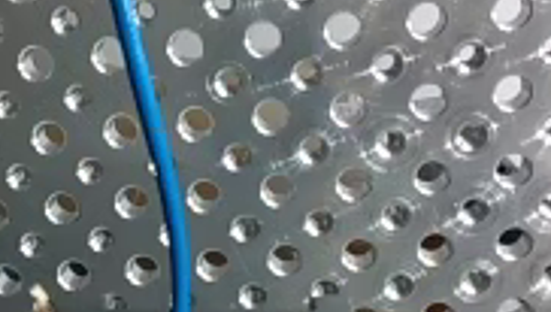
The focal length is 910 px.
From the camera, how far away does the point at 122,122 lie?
0.804ft

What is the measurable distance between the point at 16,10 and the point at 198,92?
0.051m

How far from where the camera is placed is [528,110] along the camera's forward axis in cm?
23.8

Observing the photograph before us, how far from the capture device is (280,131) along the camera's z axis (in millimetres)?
241

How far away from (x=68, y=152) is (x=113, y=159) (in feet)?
0.041

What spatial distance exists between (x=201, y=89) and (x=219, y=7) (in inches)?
0.84

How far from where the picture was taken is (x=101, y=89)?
23.9cm

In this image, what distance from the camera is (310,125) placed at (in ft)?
0.788

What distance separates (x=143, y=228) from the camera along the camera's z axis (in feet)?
0.815

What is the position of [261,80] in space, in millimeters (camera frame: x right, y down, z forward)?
(-4, -19, 237)

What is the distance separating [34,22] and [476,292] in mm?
138

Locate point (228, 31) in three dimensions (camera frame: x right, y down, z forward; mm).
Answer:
(-12, -31, 234)

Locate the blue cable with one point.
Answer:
(146, 92)

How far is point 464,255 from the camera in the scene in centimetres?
24.8

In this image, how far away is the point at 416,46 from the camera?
234mm
